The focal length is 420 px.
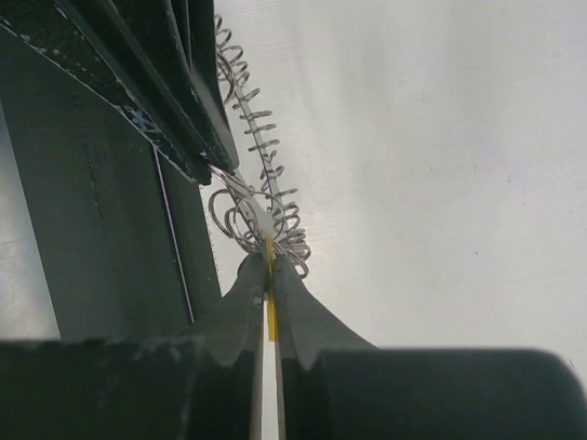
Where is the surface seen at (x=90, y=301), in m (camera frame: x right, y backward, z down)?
(-0.201, -0.407, 0.080)

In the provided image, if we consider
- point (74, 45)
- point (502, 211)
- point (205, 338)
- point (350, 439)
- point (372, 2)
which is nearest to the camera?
point (350, 439)

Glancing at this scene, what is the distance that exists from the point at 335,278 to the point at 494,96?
232mm

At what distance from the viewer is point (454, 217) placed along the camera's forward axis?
42.4 centimetres

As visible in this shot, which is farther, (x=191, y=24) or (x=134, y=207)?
(x=134, y=207)

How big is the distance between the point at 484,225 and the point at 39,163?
0.437m

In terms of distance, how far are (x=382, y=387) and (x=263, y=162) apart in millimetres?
380

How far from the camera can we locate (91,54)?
0.101 metres

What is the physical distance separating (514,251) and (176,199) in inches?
13.40

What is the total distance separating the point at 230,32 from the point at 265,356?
35.7 centimetres

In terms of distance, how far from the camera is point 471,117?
41.1 centimetres

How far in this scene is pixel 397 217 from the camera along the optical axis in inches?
16.50

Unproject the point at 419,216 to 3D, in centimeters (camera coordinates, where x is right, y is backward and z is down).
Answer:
(12.4, -42.1, -0.3)

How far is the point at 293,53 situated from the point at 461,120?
17.3cm

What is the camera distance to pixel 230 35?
384 mm

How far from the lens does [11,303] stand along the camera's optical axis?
0.403 metres

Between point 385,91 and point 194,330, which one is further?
point 385,91

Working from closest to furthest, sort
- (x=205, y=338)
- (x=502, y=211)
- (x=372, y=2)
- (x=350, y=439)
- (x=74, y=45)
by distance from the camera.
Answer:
(x=350, y=439), (x=205, y=338), (x=74, y=45), (x=372, y=2), (x=502, y=211)

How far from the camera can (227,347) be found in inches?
2.89

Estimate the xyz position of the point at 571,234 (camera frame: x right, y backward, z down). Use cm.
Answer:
(28.0, -43.5, 1.4)

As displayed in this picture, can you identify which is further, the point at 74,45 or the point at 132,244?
the point at 132,244

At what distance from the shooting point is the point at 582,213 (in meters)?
0.433

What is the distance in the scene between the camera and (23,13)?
0.091m
